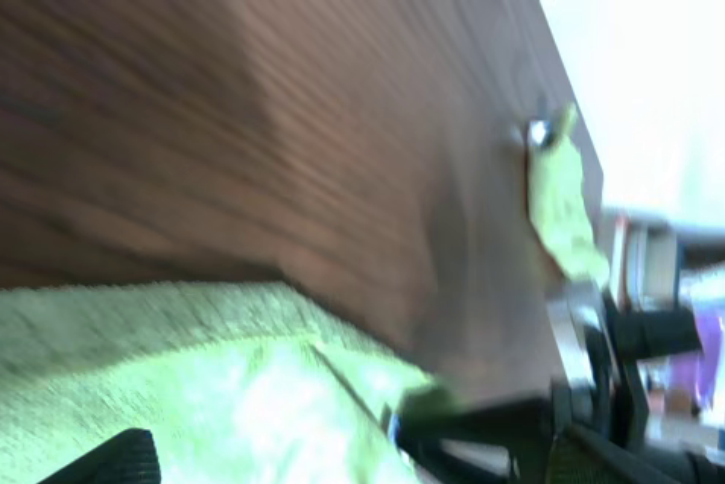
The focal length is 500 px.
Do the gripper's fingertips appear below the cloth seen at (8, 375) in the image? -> Yes.
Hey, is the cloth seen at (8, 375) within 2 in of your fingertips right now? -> No.
